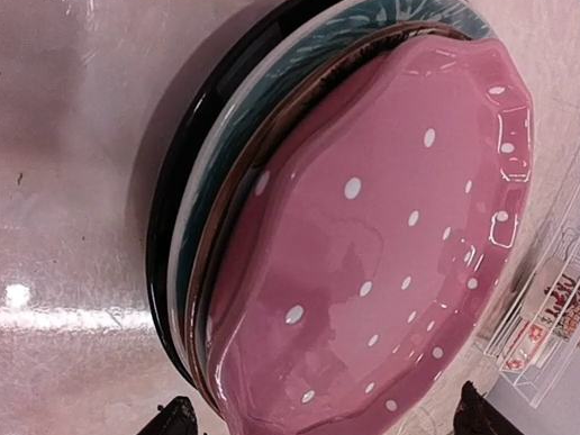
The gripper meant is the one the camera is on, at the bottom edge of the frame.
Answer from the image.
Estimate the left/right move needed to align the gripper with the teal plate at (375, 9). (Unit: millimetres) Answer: 16 to the right
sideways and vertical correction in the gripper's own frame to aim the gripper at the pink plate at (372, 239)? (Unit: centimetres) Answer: 1.7 to the right, then 2.0 up
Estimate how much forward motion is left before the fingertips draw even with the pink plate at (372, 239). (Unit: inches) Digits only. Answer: 2.3
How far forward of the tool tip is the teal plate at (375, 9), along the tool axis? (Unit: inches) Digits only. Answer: 2.6
